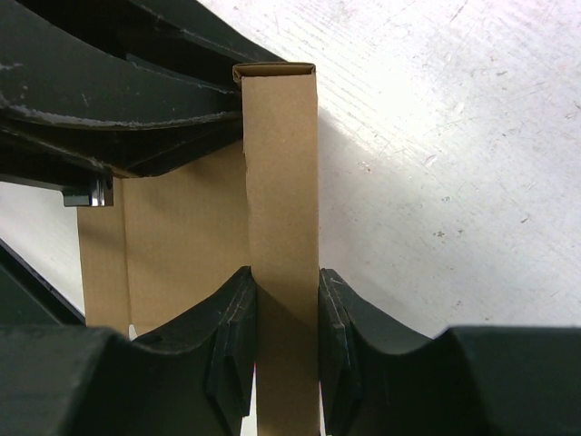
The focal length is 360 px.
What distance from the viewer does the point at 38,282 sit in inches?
9.76

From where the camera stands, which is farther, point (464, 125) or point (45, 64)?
point (464, 125)

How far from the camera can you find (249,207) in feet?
0.39

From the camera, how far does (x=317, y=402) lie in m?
0.13

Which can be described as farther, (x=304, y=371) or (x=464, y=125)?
(x=464, y=125)

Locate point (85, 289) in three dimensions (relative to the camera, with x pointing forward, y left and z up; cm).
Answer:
(21.0, 12.0, -4.3)

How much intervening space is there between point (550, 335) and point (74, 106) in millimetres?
92

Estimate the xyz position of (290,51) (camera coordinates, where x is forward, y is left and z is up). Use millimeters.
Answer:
(189, -1, 88)

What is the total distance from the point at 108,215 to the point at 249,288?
0.13m

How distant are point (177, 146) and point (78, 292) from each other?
166mm

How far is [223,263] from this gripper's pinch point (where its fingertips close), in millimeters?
64

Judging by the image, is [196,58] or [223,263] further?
[223,263]

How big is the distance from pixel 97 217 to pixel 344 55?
16.2 centimetres

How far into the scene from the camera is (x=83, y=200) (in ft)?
0.46

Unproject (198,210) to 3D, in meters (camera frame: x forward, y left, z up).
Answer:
(0.199, 0.050, 0.004)

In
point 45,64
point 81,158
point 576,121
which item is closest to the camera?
point 45,64

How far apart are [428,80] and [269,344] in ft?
0.48

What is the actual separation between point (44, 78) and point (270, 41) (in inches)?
5.59

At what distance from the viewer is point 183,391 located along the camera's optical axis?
50 mm

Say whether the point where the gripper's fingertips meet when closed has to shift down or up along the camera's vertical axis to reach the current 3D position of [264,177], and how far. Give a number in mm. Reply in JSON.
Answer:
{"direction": "up", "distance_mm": 32}

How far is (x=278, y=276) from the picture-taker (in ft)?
0.40

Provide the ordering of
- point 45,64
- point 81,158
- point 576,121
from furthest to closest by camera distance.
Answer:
point 576,121 > point 81,158 > point 45,64

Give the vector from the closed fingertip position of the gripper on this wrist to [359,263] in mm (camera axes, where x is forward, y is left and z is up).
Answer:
(46, -42, -7)

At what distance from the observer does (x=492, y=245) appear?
17.9 centimetres

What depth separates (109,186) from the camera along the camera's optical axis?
0.15 m

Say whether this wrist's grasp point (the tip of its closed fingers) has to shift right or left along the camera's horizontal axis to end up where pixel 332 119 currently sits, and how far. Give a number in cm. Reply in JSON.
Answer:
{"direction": "right", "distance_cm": 2.6}

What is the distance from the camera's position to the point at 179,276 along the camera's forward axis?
0.685 ft
